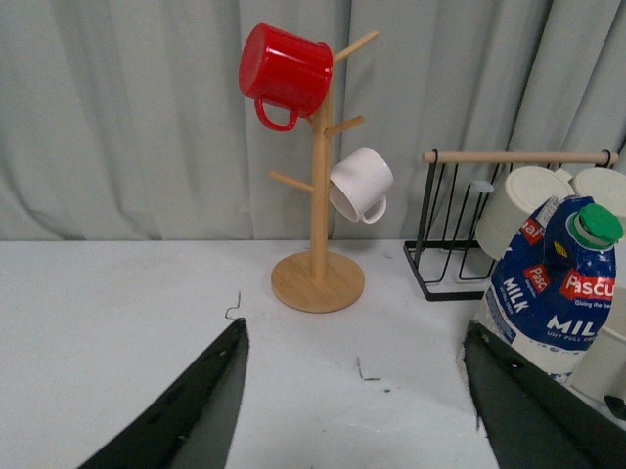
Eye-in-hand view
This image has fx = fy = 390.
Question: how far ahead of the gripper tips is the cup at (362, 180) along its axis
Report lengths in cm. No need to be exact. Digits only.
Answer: 35

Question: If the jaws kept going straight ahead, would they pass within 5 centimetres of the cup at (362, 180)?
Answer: nope

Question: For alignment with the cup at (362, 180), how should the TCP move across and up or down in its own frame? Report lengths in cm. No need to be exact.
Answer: right by 5, down by 10

